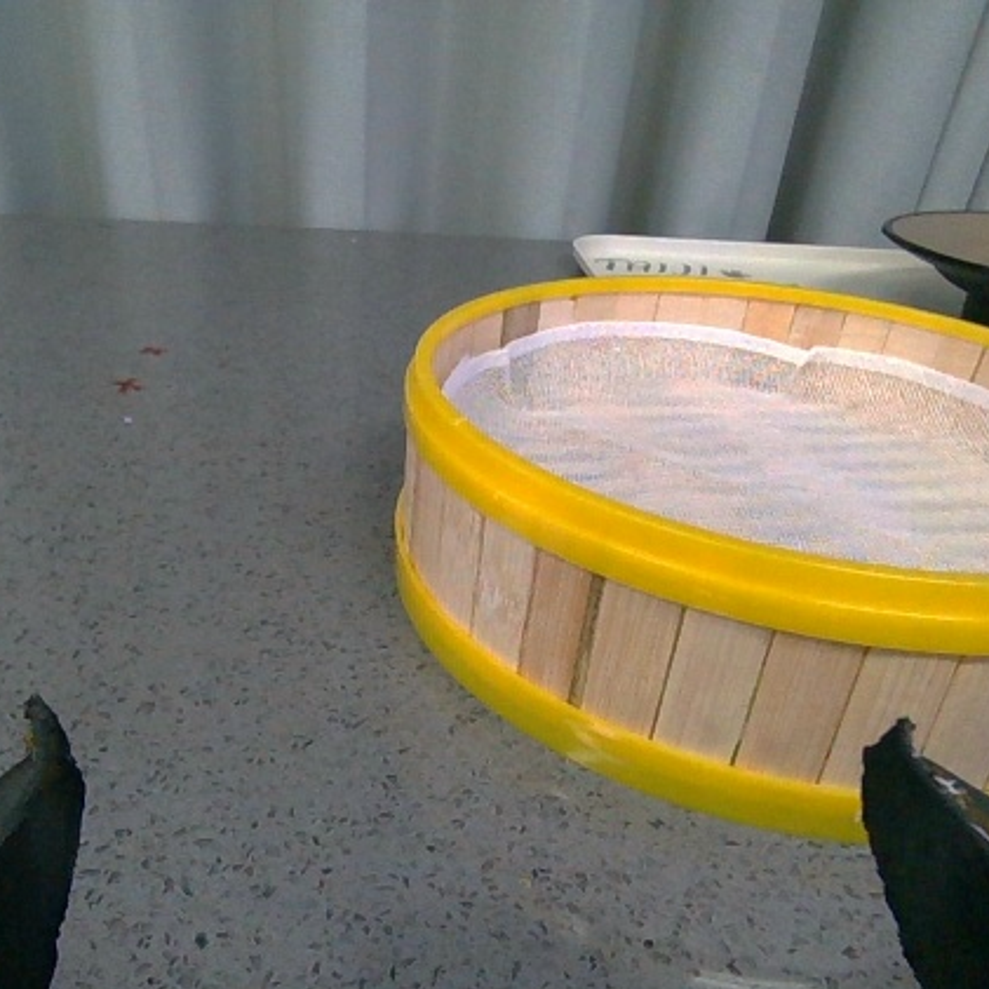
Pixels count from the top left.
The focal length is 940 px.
Estimate the straight-line distance from the gripper tips to the yellow-rimmed wooden steamer basket near column 722, row 670. Roughly is fine.
=> 112 millimeters
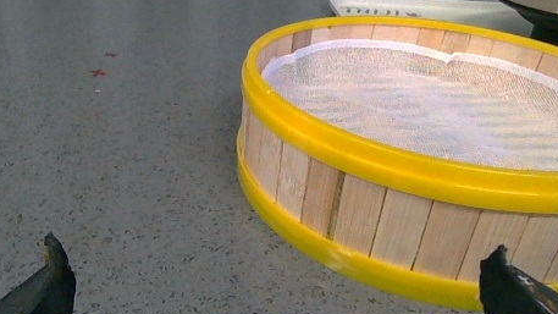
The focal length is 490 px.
Estimate the straight-line distance from the gripper tips to the yellow-rimmed wooden steamer basket near column 404, row 220. Roughly is fine.
=> 112 millimeters
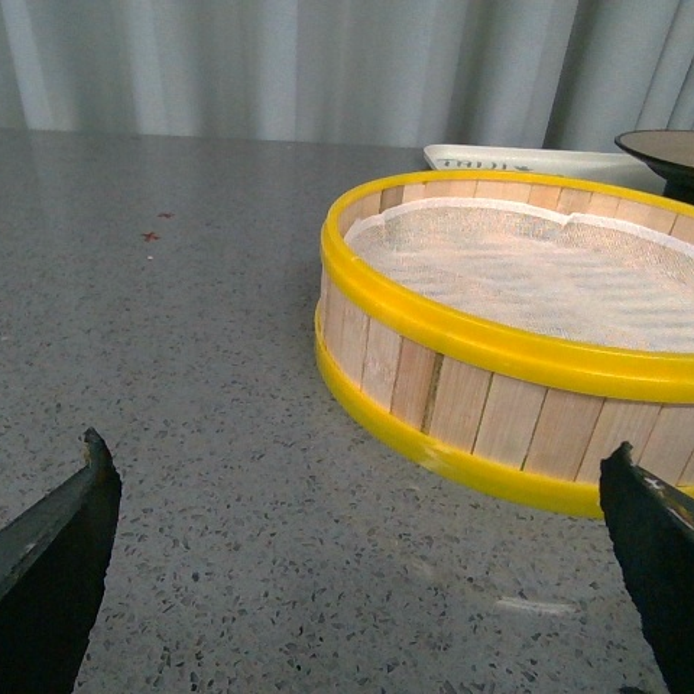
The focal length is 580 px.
Estimate the straight-line distance from the gripper tips to the yellow-rimmed wooden steamer basket near column 511, row 411. Roughly is fine.
=> 112 millimeters
